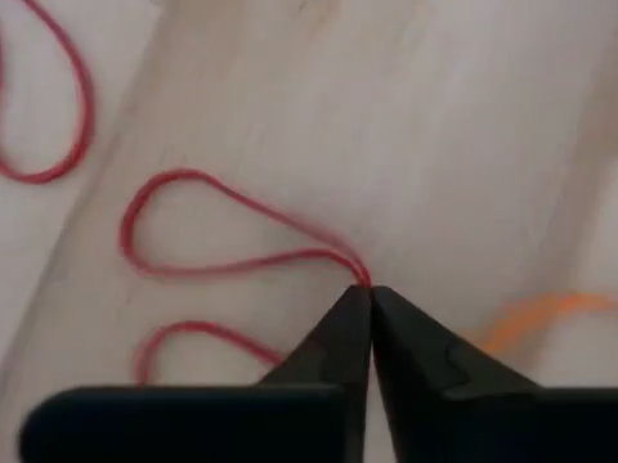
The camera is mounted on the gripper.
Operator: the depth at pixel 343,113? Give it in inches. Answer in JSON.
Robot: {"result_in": 4.8}
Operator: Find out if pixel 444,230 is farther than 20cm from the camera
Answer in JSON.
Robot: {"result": false}
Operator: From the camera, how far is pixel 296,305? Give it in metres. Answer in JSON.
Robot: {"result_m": 0.118}
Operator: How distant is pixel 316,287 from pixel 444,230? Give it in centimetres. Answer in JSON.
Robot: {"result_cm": 4.1}
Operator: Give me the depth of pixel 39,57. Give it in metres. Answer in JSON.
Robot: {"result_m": 0.122}
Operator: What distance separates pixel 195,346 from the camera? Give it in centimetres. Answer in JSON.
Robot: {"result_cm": 11.8}
